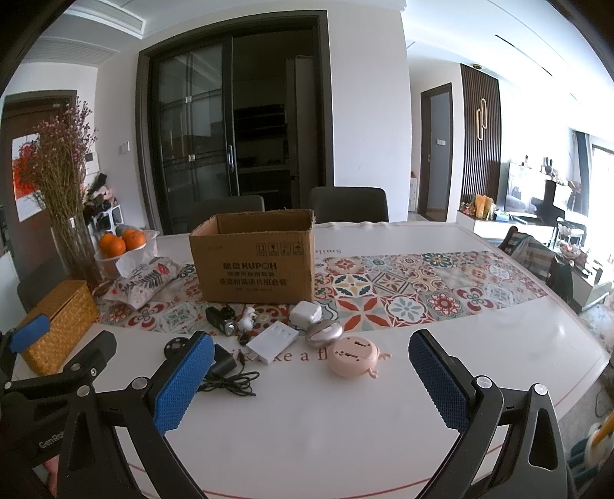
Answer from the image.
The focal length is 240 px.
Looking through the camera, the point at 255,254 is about 40 cm away.
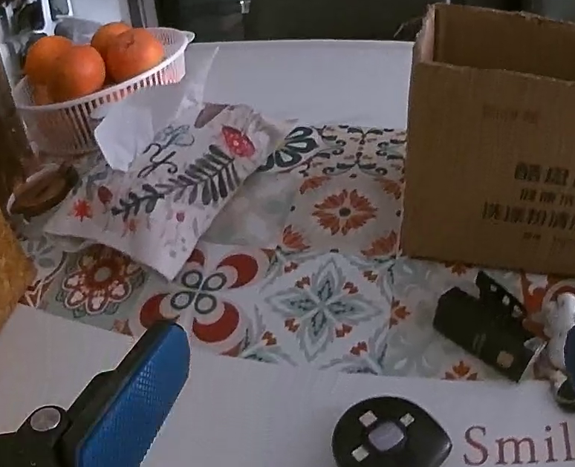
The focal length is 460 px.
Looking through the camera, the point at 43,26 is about 151 cm away.
